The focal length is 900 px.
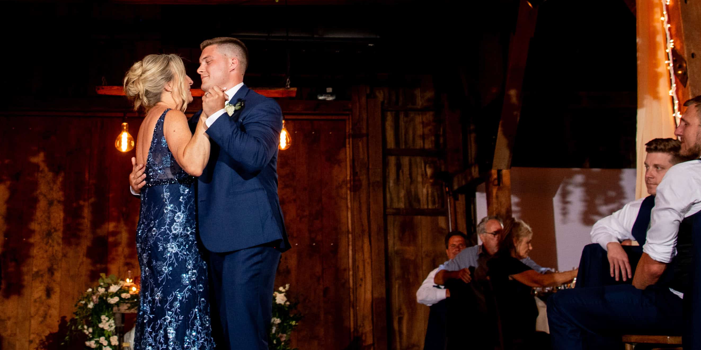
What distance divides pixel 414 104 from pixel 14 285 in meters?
4.88

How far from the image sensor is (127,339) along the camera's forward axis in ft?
24.5

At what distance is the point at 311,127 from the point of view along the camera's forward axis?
33.4ft

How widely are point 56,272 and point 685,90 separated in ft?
22.0

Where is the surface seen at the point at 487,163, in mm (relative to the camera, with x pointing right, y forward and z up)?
(1337, 9394, 130)

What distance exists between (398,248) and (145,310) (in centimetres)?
718

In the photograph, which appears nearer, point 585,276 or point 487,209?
point 585,276

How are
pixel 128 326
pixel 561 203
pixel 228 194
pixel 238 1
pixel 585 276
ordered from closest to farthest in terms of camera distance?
pixel 228 194 < pixel 585 276 < pixel 128 326 < pixel 238 1 < pixel 561 203

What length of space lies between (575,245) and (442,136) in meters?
1.80

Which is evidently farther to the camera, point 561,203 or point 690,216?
point 561,203

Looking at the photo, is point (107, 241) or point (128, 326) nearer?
point (128, 326)

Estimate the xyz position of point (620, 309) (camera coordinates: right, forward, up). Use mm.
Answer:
(950, 3490, -475)

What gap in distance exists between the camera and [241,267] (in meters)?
2.99

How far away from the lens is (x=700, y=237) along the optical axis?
3.04m

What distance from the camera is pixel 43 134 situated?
9590 mm

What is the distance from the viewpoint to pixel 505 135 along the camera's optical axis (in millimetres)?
9100

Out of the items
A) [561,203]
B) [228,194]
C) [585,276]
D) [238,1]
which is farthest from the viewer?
[561,203]

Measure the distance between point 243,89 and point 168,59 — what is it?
0.31m

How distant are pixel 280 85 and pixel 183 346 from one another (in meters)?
7.19

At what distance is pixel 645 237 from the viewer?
3.51 metres

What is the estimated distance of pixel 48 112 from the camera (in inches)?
379

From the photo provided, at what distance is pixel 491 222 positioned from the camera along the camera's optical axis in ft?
22.6

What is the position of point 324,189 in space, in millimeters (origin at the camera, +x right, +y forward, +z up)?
(-305, 10078, -152)
